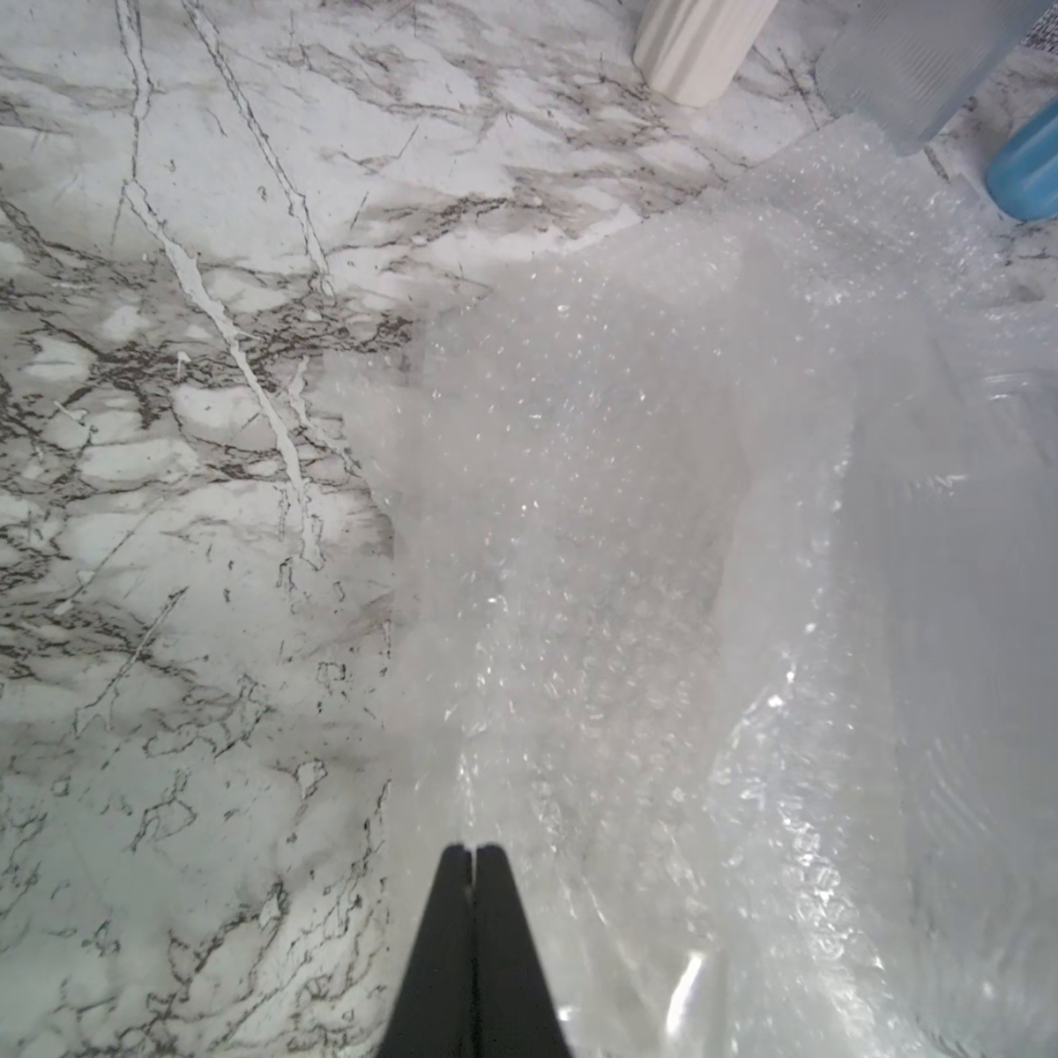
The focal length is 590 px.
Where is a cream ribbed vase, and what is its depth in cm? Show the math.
Pixel: (685, 60)
Endpoints: (634, 52), (747, 52)
Size in pixels = 747 − 634 = 113 px
Physical size ≈ 5.6 cm
Distance = focal length × physical size / size in pixels = 590 × 5.6 / 113 = 29.2 cm
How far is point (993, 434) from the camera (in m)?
0.30
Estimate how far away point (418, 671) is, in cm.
18.8
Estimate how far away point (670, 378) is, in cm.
25.5
